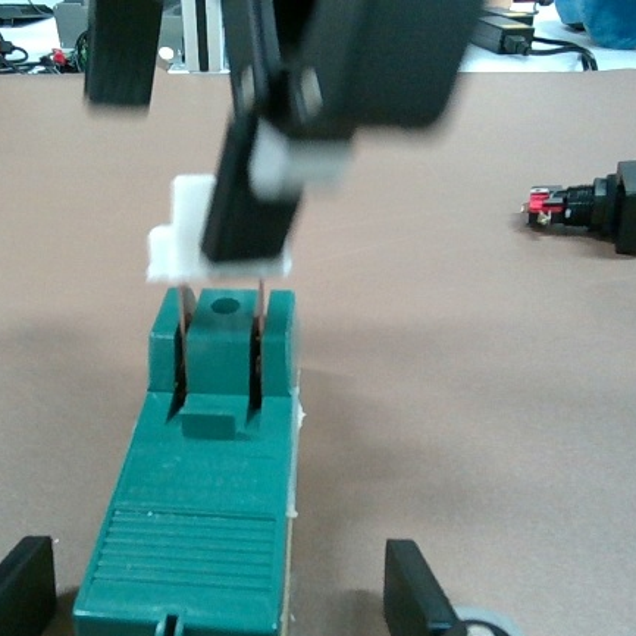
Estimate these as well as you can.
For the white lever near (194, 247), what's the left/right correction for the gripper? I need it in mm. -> left 6 millimeters
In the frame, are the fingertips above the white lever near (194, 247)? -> no
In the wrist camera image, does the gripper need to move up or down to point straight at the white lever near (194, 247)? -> up
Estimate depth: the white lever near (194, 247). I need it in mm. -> approx. 153 millimeters
